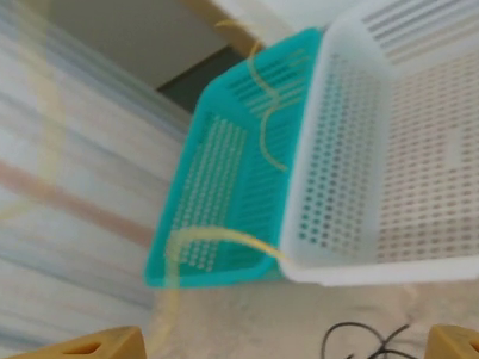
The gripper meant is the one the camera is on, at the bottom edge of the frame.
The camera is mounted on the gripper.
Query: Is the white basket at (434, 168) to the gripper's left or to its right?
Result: Right for the white basket.
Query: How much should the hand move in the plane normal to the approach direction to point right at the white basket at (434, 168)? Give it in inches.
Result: It's 6.3 inches right and 5.8 inches down in the gripper's frame.
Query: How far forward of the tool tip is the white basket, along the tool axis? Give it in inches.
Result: That'd be 15.4 inches.
